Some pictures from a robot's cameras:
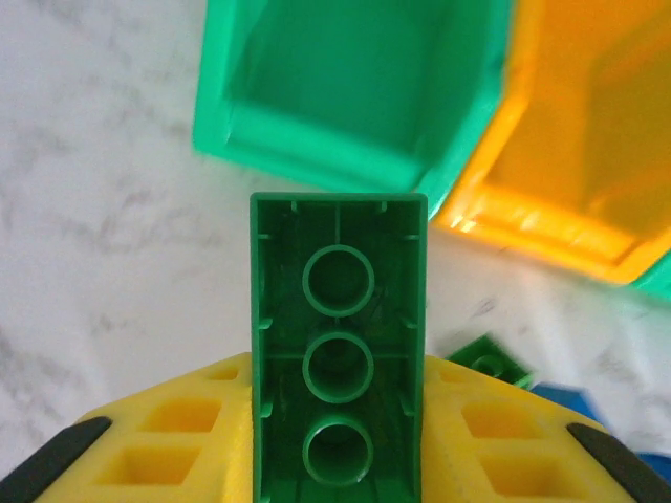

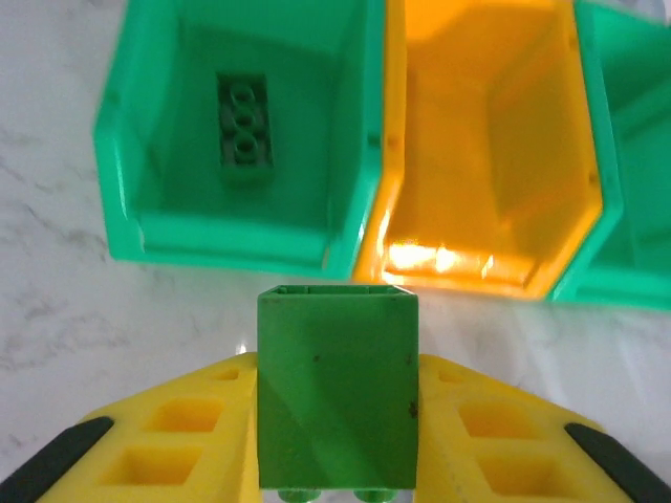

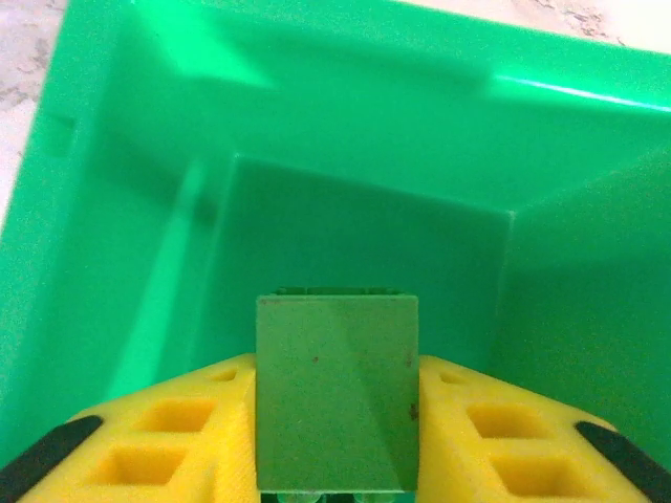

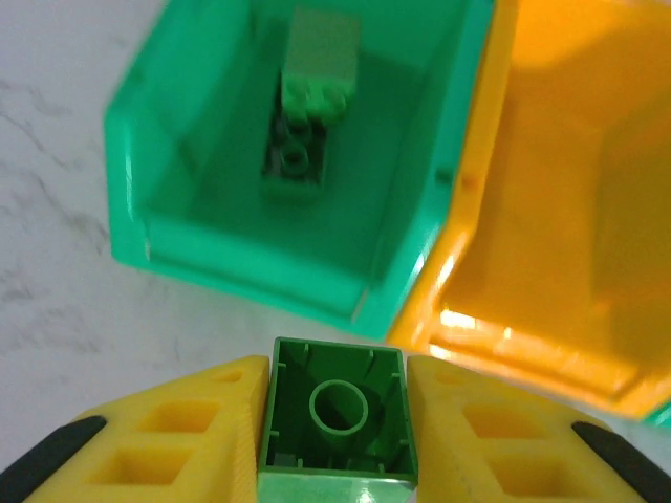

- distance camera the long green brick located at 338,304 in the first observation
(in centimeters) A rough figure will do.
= 8
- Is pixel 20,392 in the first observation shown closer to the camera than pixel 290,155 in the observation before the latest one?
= No.
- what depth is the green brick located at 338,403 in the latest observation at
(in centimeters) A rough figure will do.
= 9
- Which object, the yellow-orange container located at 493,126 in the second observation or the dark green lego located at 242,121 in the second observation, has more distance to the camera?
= yellow-orange container
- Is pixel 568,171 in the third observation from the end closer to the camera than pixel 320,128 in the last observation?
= No.
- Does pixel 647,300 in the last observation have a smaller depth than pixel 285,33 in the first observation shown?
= Yes.
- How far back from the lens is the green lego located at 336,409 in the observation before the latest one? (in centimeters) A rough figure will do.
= 8
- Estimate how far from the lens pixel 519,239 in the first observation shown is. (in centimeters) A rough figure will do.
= 21
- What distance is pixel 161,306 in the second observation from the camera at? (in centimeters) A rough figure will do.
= 22
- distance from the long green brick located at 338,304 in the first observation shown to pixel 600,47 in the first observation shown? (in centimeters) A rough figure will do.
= 33
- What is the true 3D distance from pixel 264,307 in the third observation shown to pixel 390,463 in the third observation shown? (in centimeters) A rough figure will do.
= 4
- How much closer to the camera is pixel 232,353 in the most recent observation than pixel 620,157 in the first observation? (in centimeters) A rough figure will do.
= 7
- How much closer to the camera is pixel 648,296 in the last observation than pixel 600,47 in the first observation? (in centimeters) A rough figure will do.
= 10
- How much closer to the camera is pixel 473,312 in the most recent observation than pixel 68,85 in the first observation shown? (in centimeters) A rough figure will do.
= 4
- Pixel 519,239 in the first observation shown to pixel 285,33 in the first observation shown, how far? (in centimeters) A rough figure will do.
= 18
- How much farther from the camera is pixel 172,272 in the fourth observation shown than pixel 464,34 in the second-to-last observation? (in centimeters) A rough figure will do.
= 10
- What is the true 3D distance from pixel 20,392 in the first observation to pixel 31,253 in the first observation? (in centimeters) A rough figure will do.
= 6
